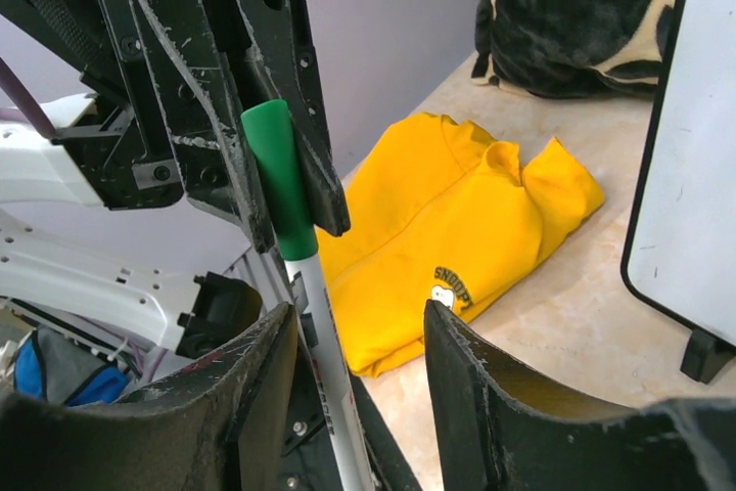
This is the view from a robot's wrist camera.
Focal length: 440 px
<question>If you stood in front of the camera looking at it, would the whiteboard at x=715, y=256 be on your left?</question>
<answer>yes</answer>
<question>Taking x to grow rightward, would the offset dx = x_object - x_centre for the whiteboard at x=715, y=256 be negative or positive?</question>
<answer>positive</answer>
